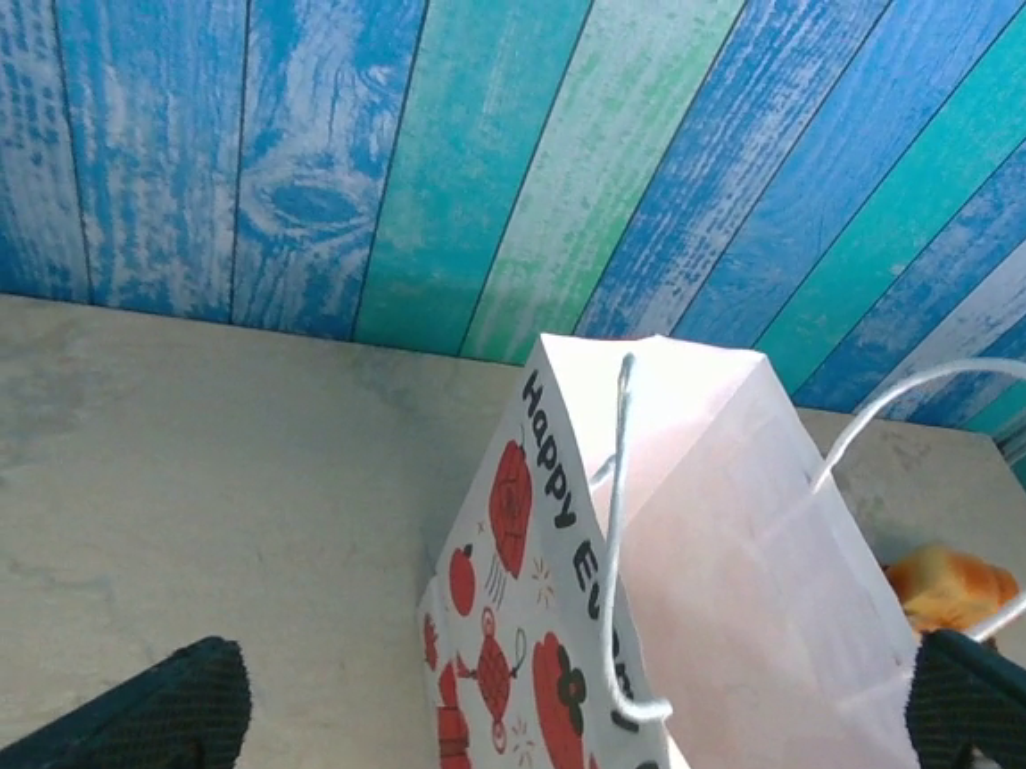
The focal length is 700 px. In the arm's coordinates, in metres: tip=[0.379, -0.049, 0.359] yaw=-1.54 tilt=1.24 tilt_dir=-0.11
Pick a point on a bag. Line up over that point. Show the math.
Bag: pixel (757, 607)
Spot straight below the gripper: below the image
Gap right in the image ≈ 0.148 m
Gap up in the image ≈ 0.113 m
Image right, in the arm's axes = (cos(yaw), sin(yaw)) = (cos(-1.54), sin(-1.54)) = (0.031, -1.000)
Image up, in the arm's axes = (-sin(yaw), cos(yaw)) = (1.000, 0.031)
Move = gap right × image right + gap up × image up = 0.148 × (0.031, -1.000) + 0.113 × (1.000, 0.031) = (0.118, -0.144) m
Target = tip + move = (0.379, -0.049) + (0.118, -0.144) = (0.497, -0.193) m
Distance to move = √(0.118² + (-0.144)²) = 0.186 m
Lined up before moving (within 0.02 m)? 0.186 ≥ 0.02, so no
